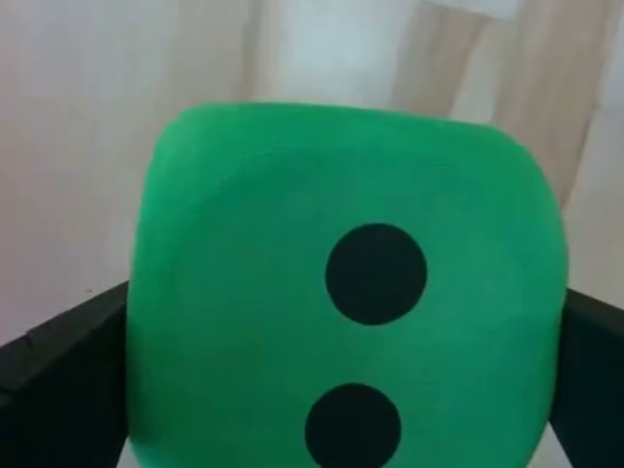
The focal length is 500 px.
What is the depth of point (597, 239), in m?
0.214
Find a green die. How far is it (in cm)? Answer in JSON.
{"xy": [346, 292], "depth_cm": 8.0}
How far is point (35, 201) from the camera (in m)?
0.184
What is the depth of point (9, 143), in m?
0.178
